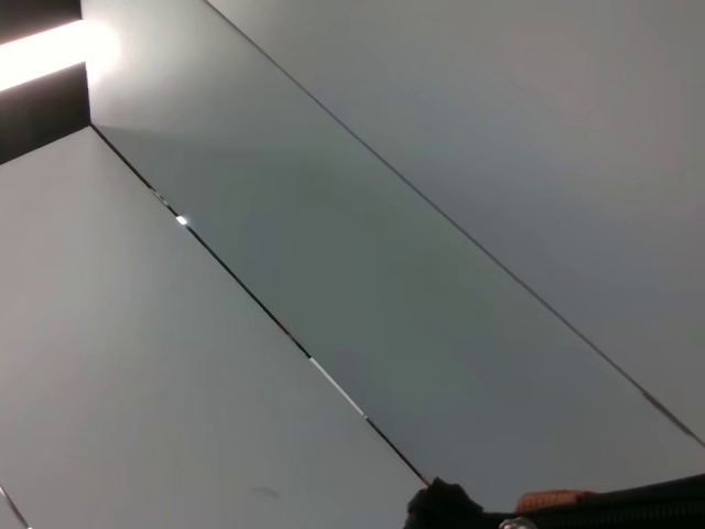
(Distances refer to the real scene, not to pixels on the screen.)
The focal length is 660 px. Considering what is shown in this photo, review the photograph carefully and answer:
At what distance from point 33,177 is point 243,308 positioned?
1.321 feet

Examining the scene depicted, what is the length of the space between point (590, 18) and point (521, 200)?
161mm

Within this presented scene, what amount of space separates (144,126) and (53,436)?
0.462 m

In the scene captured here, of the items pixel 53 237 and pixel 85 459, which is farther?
pixel 53 237

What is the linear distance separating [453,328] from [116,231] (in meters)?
0.588

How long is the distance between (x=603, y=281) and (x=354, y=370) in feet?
1.427

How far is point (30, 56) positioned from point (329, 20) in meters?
1.149

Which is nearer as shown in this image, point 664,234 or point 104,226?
point 664,234

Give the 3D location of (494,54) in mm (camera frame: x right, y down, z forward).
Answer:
(104, -164, 521)

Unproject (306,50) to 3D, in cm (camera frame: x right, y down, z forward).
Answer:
(-5.3, -21.7, 67.3)

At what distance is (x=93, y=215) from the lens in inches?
41.31

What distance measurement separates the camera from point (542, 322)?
0.621 m

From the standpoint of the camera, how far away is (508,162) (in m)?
0.561

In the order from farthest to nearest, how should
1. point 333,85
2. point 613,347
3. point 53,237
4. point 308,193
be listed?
point 53,237 → point 308,193 → point 333,85 → point 613,347

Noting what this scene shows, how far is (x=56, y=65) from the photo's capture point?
1576 mm

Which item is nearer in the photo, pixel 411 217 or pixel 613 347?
pixel 613 347

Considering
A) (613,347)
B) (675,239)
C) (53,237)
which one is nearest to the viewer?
(675,239)

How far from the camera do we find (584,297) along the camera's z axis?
0.572m

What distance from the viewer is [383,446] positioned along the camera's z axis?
0.921m

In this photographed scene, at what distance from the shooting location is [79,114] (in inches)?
106.06

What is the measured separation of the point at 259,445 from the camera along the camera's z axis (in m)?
0.887

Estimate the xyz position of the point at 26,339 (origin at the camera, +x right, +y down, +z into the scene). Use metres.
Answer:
(-0.447, 0.099, 0.906)

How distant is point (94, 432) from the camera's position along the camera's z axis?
85.3cm
